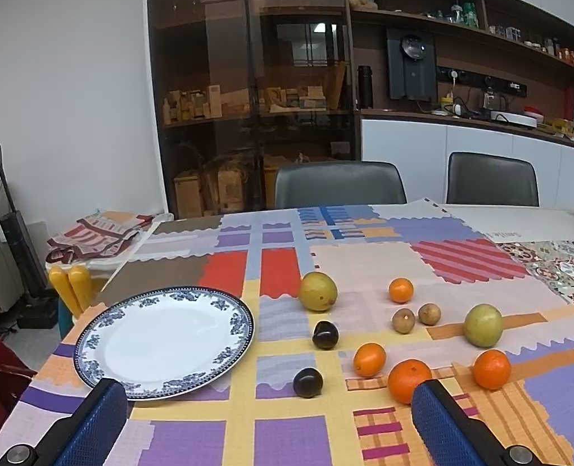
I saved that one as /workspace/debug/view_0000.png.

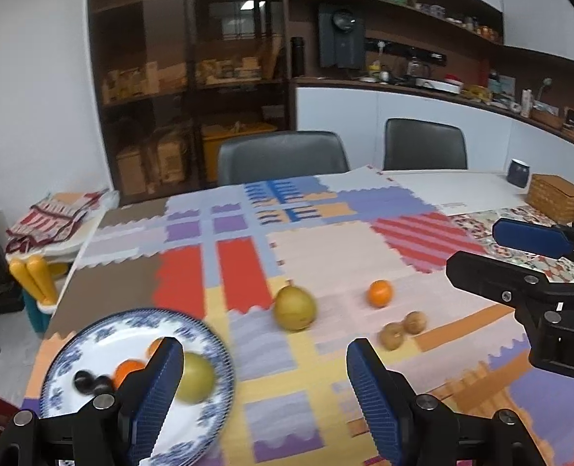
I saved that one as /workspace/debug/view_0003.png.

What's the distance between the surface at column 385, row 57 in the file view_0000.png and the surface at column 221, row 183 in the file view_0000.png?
~1.07 m
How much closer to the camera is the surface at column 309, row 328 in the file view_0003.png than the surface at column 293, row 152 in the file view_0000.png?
1.18 m
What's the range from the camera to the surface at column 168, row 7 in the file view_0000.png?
~1.20 m
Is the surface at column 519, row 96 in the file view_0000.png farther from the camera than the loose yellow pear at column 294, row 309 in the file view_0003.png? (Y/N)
Y
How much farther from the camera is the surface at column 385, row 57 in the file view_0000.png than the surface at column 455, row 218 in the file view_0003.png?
1.01 m
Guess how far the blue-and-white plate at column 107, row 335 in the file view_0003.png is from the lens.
~0.29 m
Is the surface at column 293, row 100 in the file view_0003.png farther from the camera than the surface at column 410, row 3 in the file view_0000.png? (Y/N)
N
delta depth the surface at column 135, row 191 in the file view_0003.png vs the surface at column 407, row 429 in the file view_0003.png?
~1.23 m
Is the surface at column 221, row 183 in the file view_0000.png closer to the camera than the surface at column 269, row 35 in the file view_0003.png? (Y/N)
N
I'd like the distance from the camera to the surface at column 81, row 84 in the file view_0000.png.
~1.50 m
